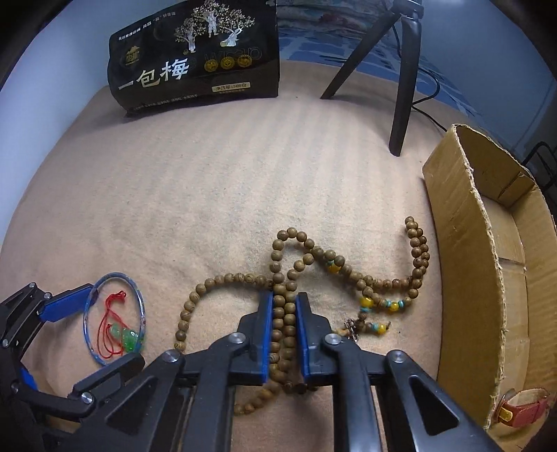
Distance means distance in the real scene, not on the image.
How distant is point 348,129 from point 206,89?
0.577 feet

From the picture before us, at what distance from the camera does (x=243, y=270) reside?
130 millimetres

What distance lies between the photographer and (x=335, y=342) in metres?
0.075

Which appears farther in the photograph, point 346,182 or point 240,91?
point 240,91

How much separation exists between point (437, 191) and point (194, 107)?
0.280 metres

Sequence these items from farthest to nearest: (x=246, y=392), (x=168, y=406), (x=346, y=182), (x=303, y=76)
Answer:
(x=303, y=76) → (x=346, y=182) → (x=246, y=392) → (x=168, y=406)

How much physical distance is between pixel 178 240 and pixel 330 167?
131 millimetres

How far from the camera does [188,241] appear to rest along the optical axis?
0.454 ft

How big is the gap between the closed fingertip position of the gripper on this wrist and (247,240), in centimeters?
4.4

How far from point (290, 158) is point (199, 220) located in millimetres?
89

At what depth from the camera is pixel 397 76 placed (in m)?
0.323

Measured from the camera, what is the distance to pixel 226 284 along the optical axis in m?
0.125

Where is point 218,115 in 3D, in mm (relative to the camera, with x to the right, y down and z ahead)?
(-69, -142, 205)

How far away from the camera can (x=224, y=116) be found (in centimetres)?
20.4

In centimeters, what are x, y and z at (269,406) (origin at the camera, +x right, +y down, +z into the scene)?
(-0.6, 9.2, 9.4)

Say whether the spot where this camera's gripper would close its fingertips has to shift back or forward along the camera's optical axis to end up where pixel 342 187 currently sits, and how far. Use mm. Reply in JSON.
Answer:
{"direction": "forward", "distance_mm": 28}

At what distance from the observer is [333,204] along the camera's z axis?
0.492 ft

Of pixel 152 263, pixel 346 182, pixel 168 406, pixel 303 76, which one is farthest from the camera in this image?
pixel 303 76

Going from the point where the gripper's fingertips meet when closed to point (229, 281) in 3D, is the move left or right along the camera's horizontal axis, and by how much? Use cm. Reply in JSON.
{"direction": "left", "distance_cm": 3.1}

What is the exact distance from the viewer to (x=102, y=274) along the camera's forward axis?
12.7 cm

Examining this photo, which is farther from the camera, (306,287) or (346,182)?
(346,182)

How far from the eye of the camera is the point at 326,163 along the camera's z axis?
0.169m

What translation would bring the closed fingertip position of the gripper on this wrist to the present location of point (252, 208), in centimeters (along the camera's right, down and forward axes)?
(-2.0, -6.0, 2.0)

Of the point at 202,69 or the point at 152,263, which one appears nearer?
the point at 152,263

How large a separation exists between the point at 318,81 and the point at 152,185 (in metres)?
0.266

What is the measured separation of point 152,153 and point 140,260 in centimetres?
12.1

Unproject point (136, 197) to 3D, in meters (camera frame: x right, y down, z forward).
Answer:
(-0.128, -0.039, 0.157)
